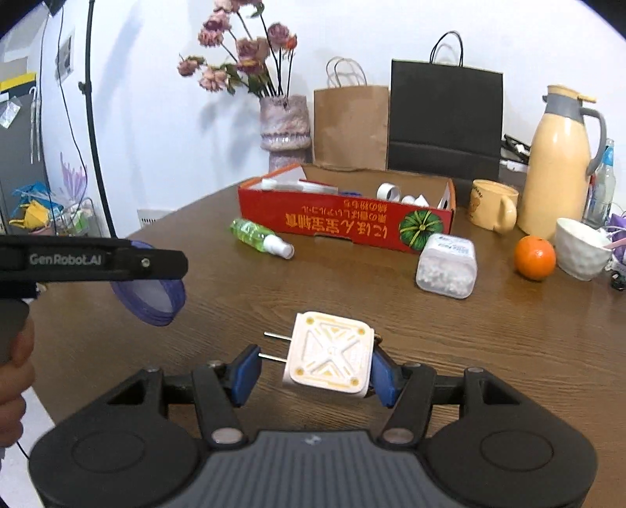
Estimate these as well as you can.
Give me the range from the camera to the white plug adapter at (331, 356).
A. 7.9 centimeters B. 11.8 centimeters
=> B
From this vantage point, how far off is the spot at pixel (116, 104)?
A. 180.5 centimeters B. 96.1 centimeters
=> B
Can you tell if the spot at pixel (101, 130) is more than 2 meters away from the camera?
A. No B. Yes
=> A
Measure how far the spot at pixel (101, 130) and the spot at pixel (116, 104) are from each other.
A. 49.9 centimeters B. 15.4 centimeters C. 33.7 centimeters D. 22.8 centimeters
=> D
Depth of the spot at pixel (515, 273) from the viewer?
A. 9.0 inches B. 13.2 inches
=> B
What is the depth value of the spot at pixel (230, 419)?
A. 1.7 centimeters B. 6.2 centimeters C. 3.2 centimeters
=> B
